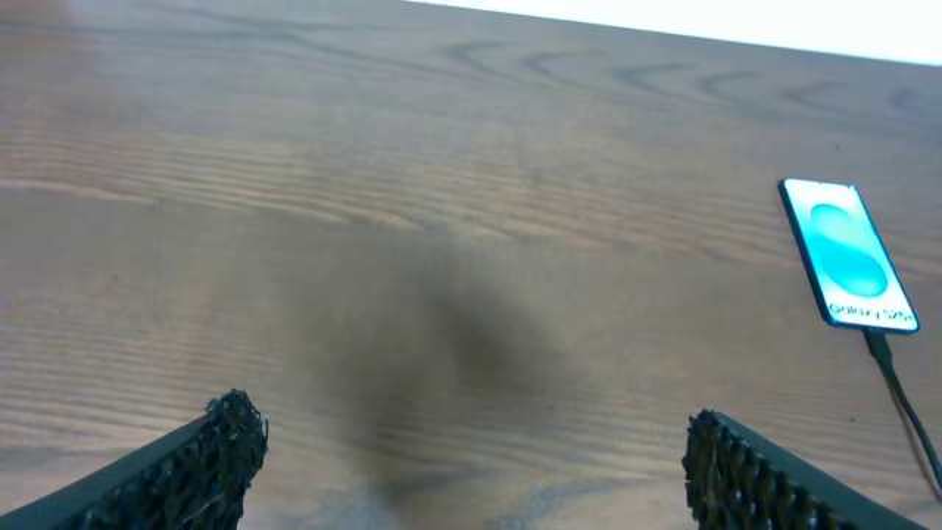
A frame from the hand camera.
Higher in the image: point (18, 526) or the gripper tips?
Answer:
the gripper tips
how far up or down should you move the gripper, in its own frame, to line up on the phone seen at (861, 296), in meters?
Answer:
0.124 m down
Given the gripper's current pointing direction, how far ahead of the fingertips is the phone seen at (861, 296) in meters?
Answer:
about 0.272 m
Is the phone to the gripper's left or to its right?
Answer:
right
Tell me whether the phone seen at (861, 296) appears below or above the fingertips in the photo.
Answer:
above
